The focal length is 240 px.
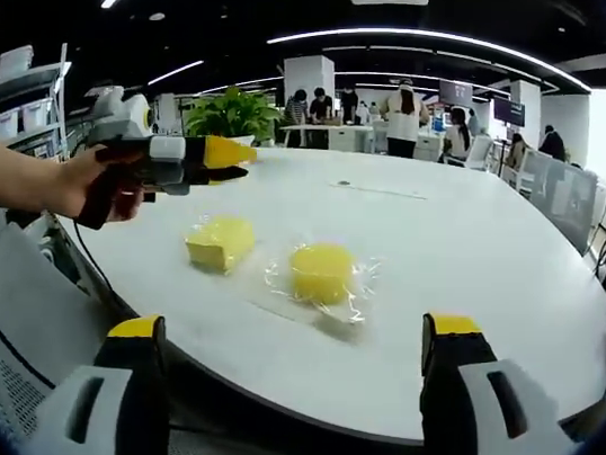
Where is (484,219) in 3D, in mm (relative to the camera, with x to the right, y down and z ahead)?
(437, -13, 447)

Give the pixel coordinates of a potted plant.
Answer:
[233,117]

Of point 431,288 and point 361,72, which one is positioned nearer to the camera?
point 431,288

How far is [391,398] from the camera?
15.4cm

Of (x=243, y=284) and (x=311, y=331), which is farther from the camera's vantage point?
(x=243, y=284)

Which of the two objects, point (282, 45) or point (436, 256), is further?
point (282, 45)

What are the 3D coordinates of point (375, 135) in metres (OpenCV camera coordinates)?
(1.028, -1.273, 3.047)

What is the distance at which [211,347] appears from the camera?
0.21 metres

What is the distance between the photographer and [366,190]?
61.9 centimetres

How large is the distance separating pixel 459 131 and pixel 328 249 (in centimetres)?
280.6

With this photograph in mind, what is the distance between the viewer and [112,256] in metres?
0.34

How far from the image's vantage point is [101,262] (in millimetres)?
315

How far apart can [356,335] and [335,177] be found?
59.1 cm

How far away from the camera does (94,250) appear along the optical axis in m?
0.35

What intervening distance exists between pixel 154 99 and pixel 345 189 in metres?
6.38

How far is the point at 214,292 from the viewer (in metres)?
0.28

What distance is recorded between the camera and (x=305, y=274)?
0.26 metres

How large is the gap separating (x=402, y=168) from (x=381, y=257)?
25.80 inches
